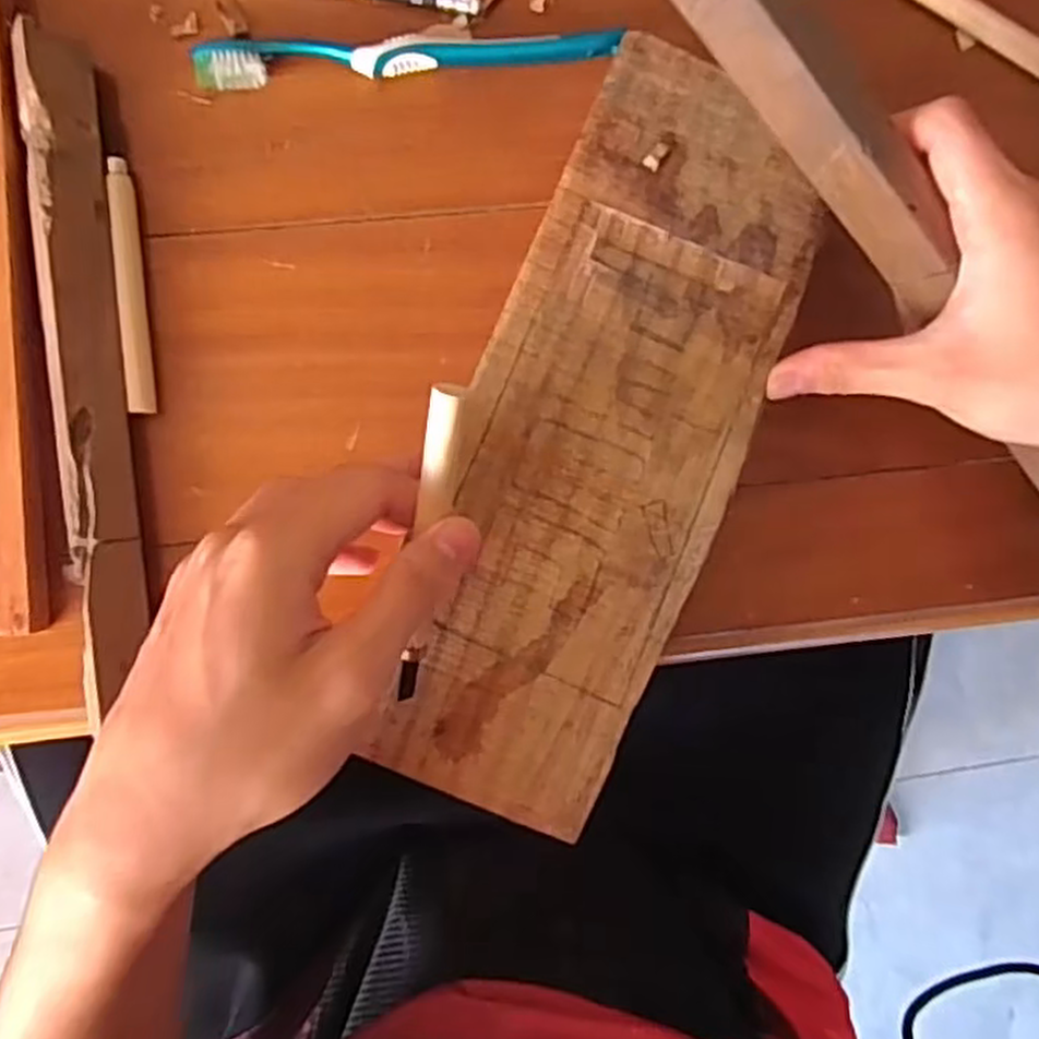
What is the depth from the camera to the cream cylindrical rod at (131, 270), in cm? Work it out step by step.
Opposite edges: (116, 157), (144, 415)
True span across the line of sight ≈ 11.0 cm
Apparent span = √((144 - 116)² + (415 - 157)²) = 260 px
Focal length ≈ 830 px
Depth = focal length × true span / apparent span = 830 × 11.0 / 260 = 35.1 cm
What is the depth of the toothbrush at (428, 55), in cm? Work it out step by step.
Opposite edges: (192, 66), (612, 55)
True span across the line of sight ≈ 18.0 cm
Apparent span = √((612 - 192)² + (66 - 55)²) = 420 px
Depth = focal length × true span / apparent span = 830 × 18.0 / 420 = 35.6 cm
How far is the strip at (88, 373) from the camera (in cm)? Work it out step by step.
Opposite edges: (20, 13), (97, 729)
True span across the line of sight ≈ 29.6 cm
Apparent span = √((97 - 20)² + (729 - 13)²) = 720 px
Depth = focal length × true span / apparent span = 830 × 29.6 / 720 = 34.1 cm
